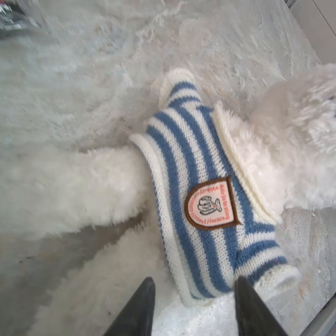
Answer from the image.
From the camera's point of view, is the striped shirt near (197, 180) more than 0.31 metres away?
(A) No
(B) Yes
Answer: (A) No
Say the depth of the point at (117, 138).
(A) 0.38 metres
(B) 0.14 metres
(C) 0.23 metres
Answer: (C) 0.23 metres
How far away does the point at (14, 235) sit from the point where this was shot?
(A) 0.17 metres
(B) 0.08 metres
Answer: (A) 0.17 metres
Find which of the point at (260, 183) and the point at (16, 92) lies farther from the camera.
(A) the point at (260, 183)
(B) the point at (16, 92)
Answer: (B) the point at (16, 92)
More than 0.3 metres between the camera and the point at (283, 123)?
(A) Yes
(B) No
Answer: (B) No
